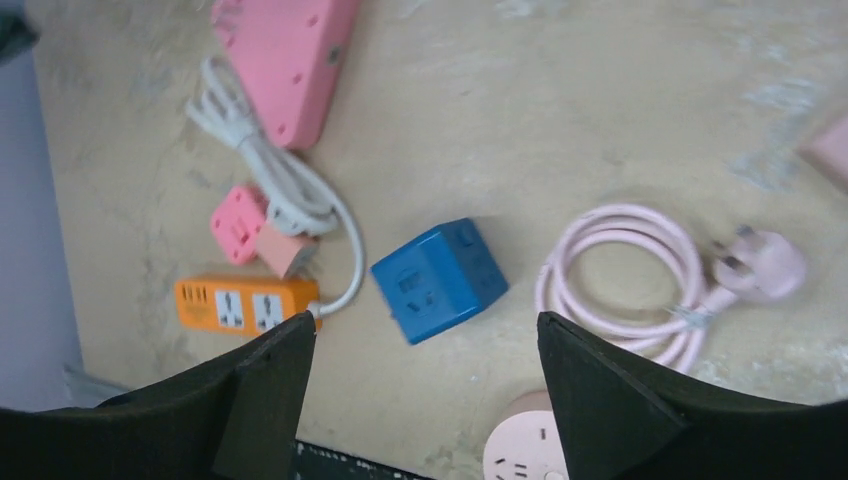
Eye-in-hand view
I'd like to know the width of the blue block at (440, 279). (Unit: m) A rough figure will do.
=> 0.08 m
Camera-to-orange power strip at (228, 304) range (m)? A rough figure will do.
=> 0.39 m
